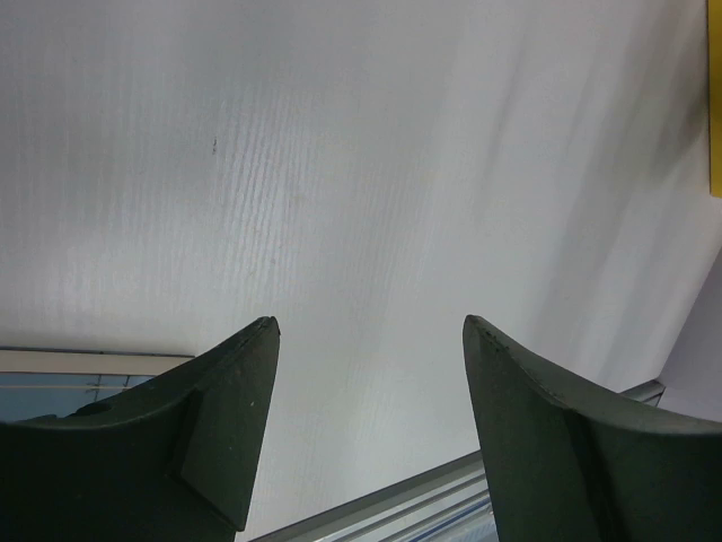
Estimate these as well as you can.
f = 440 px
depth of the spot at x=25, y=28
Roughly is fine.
6 in

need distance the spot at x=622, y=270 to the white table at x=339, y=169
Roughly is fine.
15 in

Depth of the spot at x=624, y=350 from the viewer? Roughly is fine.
23 in

